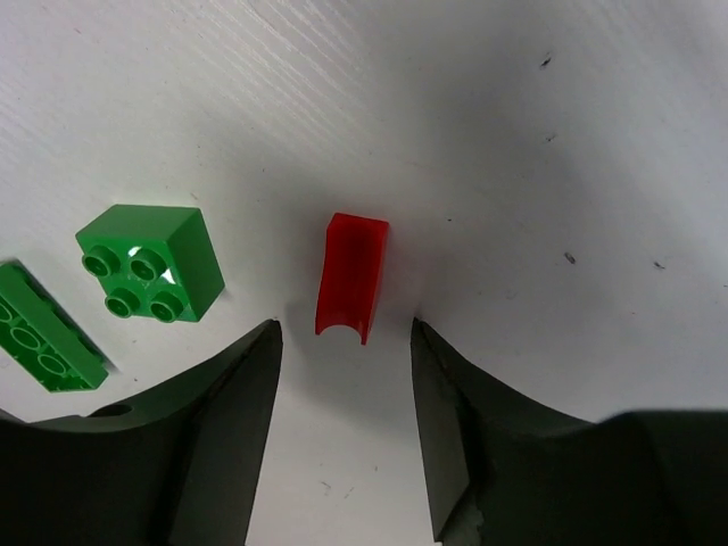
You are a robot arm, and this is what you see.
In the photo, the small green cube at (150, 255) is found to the left of the gripper.
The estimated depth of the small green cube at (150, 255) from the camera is 12.6cm.
